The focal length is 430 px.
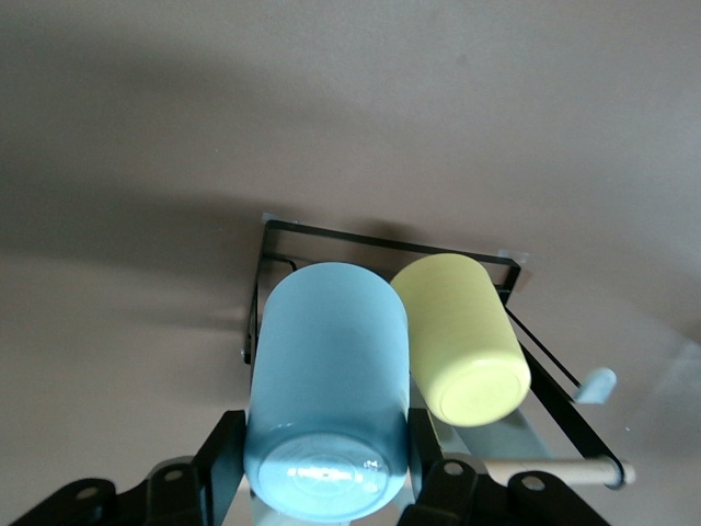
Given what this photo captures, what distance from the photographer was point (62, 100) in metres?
0.26

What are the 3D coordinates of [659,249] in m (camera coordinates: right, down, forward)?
(0.311, -0.019, 0.428)

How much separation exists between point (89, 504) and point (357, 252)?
0.27 meters

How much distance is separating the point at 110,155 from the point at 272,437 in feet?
0.79

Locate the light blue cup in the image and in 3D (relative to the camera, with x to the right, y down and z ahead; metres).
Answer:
[325,400], at (-0.009, 0.042, 0.133)

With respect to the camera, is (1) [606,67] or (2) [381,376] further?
(1) [606,67]

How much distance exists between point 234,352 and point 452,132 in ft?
0.85

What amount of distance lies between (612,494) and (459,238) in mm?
558

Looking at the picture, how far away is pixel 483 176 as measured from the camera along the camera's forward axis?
34.7cm

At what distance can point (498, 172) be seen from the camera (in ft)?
1.14

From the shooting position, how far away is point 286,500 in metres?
0.14

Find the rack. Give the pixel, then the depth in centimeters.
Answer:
(383, 247), 35.6 centimeters

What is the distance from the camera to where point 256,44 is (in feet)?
0.88

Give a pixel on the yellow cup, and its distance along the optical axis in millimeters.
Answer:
[460, 341], 224 millimeters

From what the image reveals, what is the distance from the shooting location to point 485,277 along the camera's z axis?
266 mm

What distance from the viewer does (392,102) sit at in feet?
1.00

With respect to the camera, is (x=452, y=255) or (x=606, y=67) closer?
(x=452, y=255)

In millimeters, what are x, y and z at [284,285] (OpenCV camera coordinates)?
(-32, 8, 192)

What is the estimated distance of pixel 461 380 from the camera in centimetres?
22.1

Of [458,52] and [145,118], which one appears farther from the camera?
[458,52]
